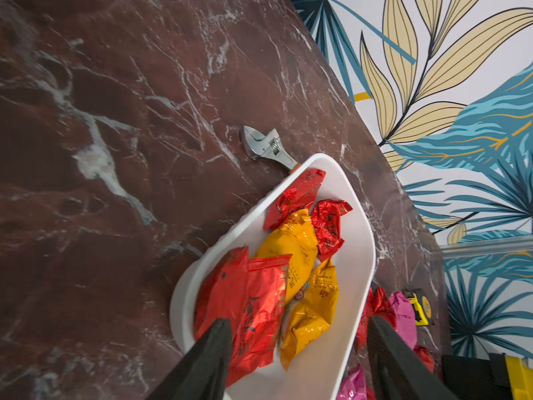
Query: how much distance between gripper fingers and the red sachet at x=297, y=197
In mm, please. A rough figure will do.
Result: 151 mm
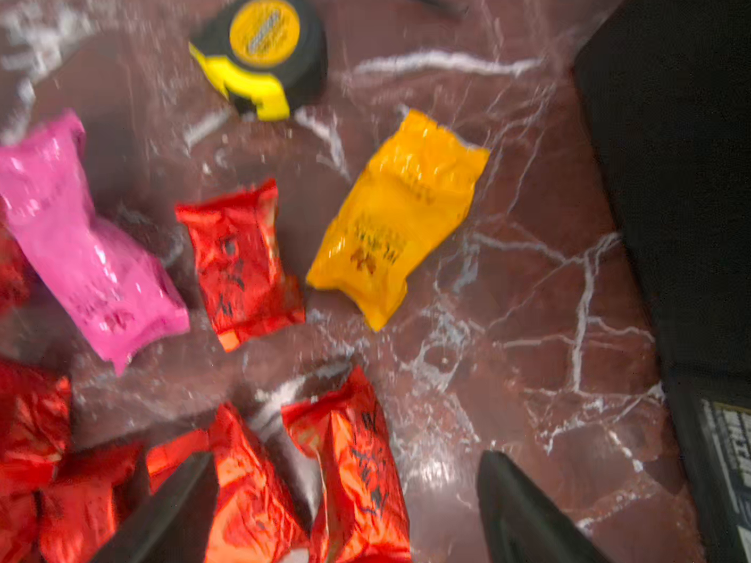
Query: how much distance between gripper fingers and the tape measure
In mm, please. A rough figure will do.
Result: 205 mm
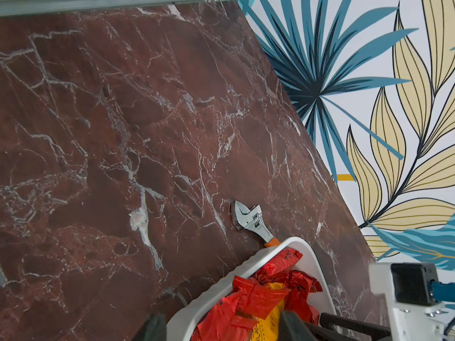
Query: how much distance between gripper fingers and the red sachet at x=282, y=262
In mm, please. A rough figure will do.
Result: 237 mm
